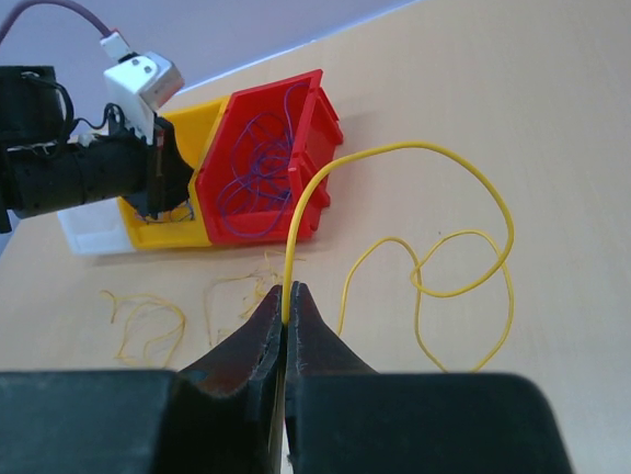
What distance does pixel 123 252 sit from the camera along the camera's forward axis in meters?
0.53

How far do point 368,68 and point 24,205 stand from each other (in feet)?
1.37

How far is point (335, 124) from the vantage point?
46.7cm

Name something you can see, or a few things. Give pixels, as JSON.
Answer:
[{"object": "yellow cable", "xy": [391, 148]}]

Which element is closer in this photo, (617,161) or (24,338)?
(617,161)

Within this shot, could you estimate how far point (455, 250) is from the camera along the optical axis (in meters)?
0.36

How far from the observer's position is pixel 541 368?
290mm

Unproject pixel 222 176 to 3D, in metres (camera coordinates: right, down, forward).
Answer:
(-0.099, -0.065, 0.463)

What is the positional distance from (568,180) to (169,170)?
14.44 inches

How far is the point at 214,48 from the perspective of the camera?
0.69 metres

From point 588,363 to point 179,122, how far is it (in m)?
0.50

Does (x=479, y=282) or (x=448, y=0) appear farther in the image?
(x=448, y=0)

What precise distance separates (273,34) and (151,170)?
368 mm

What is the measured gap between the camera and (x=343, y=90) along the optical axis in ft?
1.81

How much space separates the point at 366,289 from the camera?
0.38m

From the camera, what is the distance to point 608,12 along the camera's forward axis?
1.420ft

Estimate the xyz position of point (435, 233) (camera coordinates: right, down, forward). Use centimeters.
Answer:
(10.5, -0.3, 38.1)
